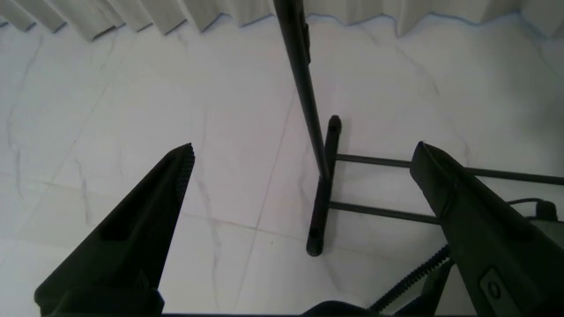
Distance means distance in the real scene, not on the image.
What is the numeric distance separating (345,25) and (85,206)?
1.097 m

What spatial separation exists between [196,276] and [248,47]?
821 millimetres

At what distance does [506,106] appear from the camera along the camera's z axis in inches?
31.38

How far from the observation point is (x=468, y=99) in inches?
32.65

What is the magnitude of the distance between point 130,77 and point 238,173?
0.678 metres

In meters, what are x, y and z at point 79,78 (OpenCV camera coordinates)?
(-0.860, -0.350, 1.216)

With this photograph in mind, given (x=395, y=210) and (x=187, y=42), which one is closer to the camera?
(x=395, y=210)

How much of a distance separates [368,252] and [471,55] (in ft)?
2.300

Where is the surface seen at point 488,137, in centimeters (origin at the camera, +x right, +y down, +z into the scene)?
(56.8, -6.1, 77.1)

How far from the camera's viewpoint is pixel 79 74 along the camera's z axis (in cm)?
122.7

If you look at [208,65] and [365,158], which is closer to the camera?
[365,158]

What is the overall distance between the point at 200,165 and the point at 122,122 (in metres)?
0.396

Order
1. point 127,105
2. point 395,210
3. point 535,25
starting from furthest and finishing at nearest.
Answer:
1. point 127,105
2. point 535,25
3. point 395,210

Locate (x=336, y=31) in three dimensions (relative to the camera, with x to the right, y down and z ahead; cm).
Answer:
(20.6, -47.2, 104.3)

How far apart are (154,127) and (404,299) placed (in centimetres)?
92.8

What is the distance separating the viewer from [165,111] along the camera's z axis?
1.044 metres

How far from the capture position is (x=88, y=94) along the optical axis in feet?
3.813

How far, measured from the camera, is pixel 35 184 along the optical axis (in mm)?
1008

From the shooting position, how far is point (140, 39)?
4.109 ft

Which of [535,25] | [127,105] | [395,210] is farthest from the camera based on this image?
[127,105]

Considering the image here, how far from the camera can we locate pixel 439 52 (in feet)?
3.010

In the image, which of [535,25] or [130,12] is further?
[130,12]

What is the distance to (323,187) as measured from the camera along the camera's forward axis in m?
0.766
